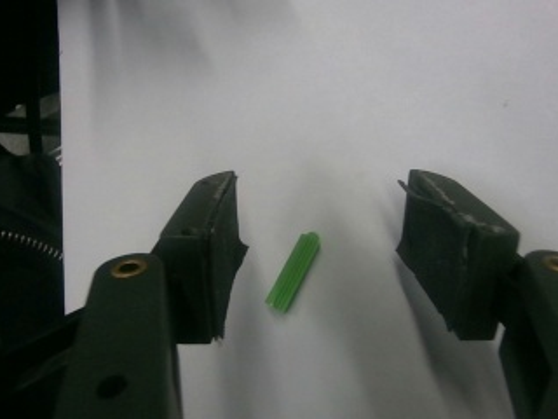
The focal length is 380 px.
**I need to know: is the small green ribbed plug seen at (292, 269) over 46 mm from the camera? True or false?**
True

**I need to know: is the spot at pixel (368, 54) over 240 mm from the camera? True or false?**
False

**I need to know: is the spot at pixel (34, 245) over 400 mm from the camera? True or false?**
False

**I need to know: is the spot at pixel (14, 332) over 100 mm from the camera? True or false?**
True

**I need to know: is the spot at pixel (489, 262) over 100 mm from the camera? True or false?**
False

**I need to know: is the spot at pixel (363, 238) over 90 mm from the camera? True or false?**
True

